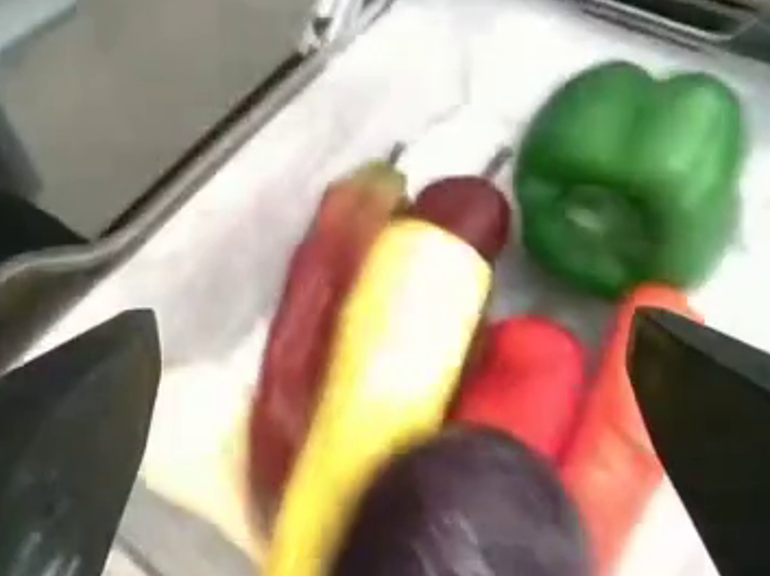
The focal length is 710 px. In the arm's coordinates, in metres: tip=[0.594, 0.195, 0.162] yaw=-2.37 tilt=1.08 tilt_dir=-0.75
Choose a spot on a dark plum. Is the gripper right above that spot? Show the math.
Dark plum: pixel (463, 522)
Going straight down, the gripper lands at: (397, 475)
Gap right in the picture ≈ 0.012 m
Gap up in the picture ≈ -0.010 m
Picture right, in the arm's axes = (cos(yaw), sin(yaw)) = (cos(-2.37), sin(-2.37)) = (-0.717, -0.697)
Picture up, in the arm's axes = (-sin(yaw), cos(yaw)) = (0.697, -0.717)
Move = gap right × picture right + gap up × picture up = 0.012 × (-0.717, -0.697) + (-0.010) × (0.697, -0.717) = (-0.016, -0.001) m
New position = tip + move = (0.594, 0.195) + (-0.016, -0.001) = (0.578, 0.194) m
Distance to move = √((-0.016)² + (-0.001)²) = 0.016 m
Lined up (within 0.02 m)? 0.016 < 0.02, so yes
